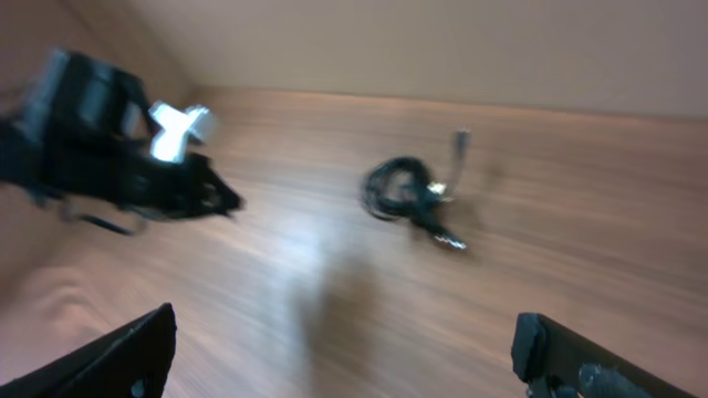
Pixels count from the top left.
The range from the camera to the surface at (x=626, y=60) is 444 mm.
As far as I can tell, the surface at (x=483, y=69) is 548 mm from the camera.
For the surface at (x=30, y=328) versus the surface at (x=465, y=253), the deeper object is the surface at (x=30, y=328).
As the crow flies, the surface at (x=472, y=220) to the surface at (x=509, y=176) is 87 mm.
Seen from the camera, the surface at (x=472, y=220) lies at a depth of 488 mm.
